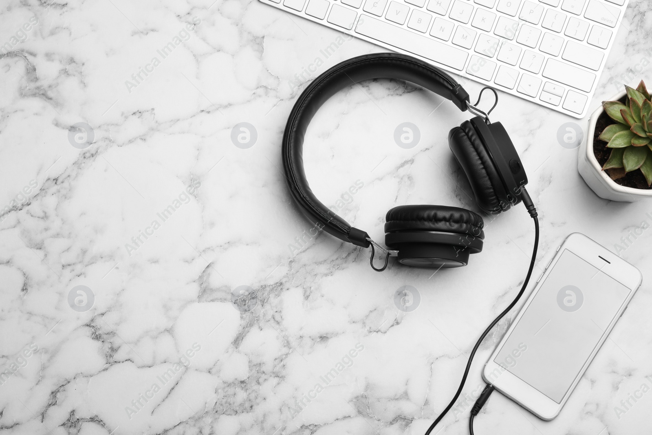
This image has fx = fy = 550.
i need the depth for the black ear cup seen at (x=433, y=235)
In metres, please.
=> I'd estimate 0.397 m.
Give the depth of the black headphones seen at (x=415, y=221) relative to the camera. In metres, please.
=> Around 0.402 m.
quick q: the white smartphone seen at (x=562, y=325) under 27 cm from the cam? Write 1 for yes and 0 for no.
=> 0
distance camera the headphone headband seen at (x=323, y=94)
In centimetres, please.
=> Looks like 43.5 cm.
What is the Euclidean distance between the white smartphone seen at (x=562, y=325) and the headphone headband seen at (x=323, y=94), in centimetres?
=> I'd say 27.0 cm.
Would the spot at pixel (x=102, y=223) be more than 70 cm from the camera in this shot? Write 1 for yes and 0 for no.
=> 0
